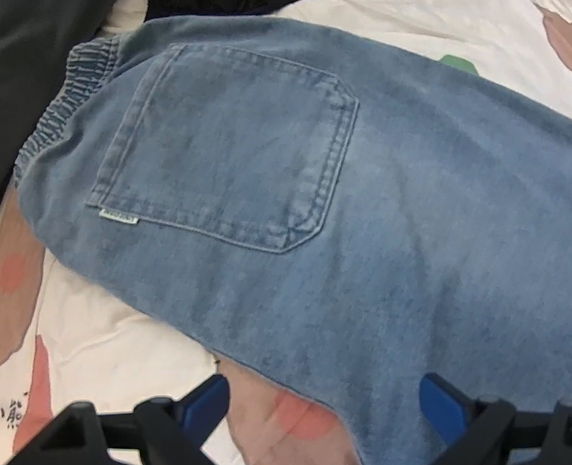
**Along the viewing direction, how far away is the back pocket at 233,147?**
226 mm

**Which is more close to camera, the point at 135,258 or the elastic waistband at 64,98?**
the point at 135,258

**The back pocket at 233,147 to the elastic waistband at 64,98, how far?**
170 mm

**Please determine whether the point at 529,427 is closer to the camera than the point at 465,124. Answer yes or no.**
yes

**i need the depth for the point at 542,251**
186 mm

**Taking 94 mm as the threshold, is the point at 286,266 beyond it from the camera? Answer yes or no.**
yes

